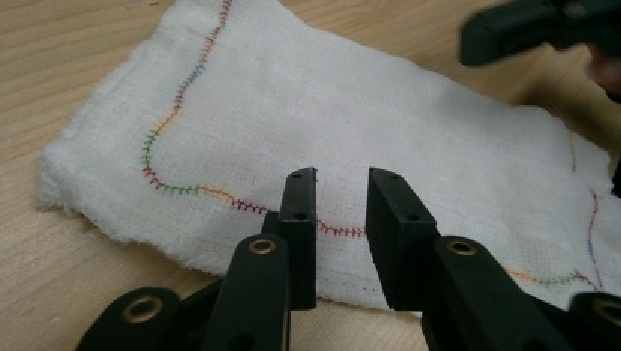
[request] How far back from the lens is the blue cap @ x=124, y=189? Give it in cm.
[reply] Not in frame
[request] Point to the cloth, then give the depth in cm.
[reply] x=383, y=119, 17.3 centimeters
